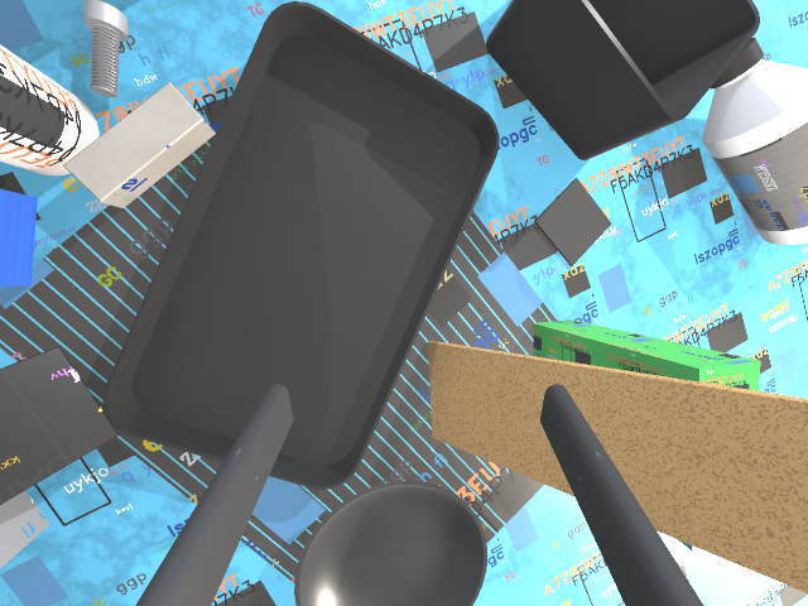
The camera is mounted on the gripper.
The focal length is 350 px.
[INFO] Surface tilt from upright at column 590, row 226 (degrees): 90°
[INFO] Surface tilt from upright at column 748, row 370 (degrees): 90°
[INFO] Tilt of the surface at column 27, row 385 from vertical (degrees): 49°
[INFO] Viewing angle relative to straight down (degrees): 13°
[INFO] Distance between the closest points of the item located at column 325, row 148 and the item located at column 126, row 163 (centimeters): 1.0 cm
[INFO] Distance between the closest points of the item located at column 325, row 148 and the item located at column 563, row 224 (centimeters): 5.6 cm
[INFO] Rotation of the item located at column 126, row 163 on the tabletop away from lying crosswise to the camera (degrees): 41°
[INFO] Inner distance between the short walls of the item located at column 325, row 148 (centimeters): 26.3 cm
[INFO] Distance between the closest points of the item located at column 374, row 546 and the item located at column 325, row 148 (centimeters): 1.2 cm
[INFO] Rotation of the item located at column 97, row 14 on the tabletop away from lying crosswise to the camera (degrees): 84°
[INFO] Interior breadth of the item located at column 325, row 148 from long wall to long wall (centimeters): 15.0 cm
